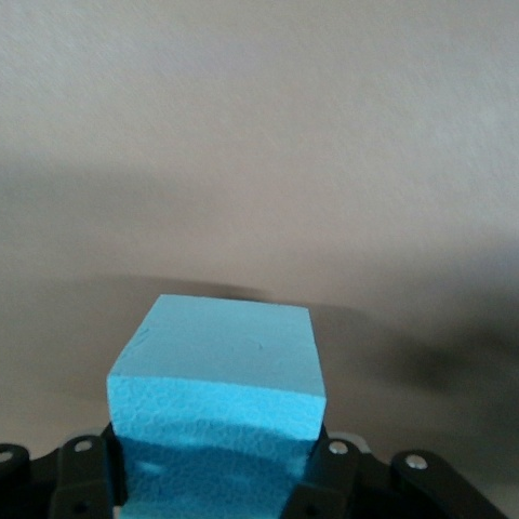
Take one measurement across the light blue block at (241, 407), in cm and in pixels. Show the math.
Physical size ≈ 5.9 cm
Edge pixels: (109, 407), (323, 407)
Apparent size = 323 − 109 = 214 px
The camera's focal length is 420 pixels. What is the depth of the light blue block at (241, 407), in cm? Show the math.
Distance from the camera = focal length × physical size / apparent size = 420 × 5.9 / 214 = 11.6 cm
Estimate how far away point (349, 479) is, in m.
0.102
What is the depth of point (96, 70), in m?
0.185
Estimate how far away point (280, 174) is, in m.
0.192
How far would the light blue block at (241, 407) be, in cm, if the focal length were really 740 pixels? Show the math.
Distance from the camera = focal length × physical size / apparent size = 740 × 5.9 / 214 = 20.4 cm
